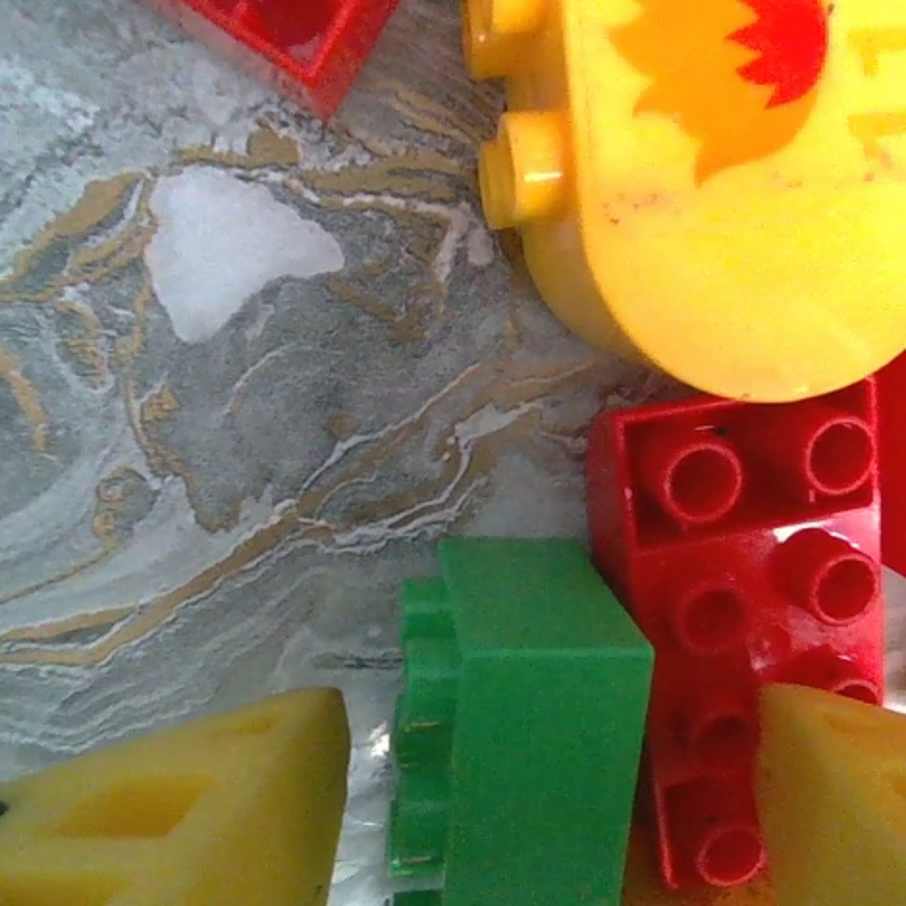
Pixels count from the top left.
Suppose the image were accidentally flipped top-to-bottom. On which side of centre would the orange curved lego at (x=731, y=168) then be, left or right?
(A) left
(B) right

(B)

To push the orange curved lego at (x=731, y=168) toward the green brick at (x=521, y=704), should I put my hand on the left or right side of the orange curved lego at (x=731, y=168), as seen from the camera?
(A) left
(B) right

(B)

If you cropped rows off the top of the photo one at a time, which of the green brick at (x=521, y=704) or the orange curved lego at (x=731, y=168) would disappear first?
(A) the orange curved lego
(B) the green brick

(A)

